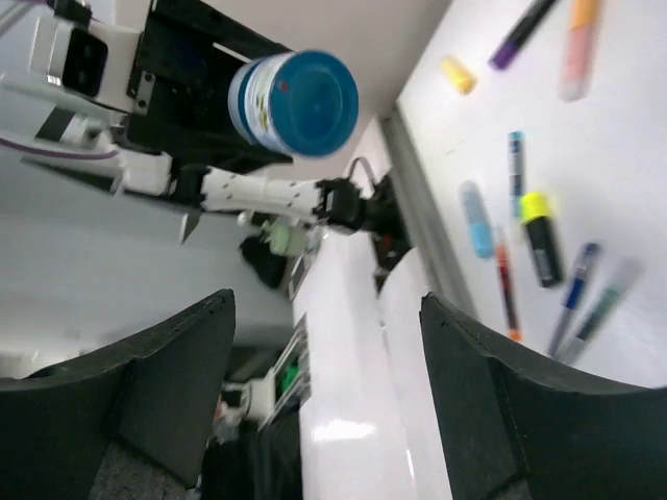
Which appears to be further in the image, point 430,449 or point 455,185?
point 455,185

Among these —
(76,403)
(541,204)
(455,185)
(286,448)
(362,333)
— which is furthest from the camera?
(286,448)

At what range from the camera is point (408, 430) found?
592mm

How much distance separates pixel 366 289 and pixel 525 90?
1.484 feet

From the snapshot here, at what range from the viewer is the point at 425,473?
539 millimetres

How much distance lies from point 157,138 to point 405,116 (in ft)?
1.932

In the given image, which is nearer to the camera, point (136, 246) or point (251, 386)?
point (251, 386)

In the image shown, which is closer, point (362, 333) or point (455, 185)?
point (455, 185)

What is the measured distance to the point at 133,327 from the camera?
2928mm

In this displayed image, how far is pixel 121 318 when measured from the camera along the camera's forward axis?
9.594 feet

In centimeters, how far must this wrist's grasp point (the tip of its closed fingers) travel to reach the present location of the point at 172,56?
25.4

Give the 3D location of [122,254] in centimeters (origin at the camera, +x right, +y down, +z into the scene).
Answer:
(-162.5, 5.6, 300.0)

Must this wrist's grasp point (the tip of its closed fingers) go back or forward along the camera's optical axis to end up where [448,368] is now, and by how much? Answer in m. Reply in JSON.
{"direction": "back", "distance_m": 0.041}

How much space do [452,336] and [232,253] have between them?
10.618 feet

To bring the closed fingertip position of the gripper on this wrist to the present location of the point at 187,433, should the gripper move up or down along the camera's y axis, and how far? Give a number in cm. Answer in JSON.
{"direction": "down", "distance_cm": 2.9}

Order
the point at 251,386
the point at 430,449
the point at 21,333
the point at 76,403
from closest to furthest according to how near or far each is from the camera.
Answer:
the point at 76,403
the point at 430,449
the point at 251,386
the point at 21,333

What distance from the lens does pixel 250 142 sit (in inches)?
11.72

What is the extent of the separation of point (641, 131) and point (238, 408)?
114.2cm

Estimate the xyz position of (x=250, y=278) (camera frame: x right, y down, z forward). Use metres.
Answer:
(-0.721, 0.247, 3.208)

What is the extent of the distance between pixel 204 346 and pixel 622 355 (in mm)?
360

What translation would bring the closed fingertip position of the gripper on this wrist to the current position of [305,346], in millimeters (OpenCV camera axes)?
(-91, 242, 926)

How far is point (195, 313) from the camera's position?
118mm

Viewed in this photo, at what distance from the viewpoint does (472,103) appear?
1.976ft

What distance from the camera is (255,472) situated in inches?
43.54

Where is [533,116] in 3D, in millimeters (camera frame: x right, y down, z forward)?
(228, -157, 486)

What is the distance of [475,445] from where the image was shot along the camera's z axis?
86 millimetres

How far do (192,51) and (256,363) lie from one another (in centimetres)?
296.2
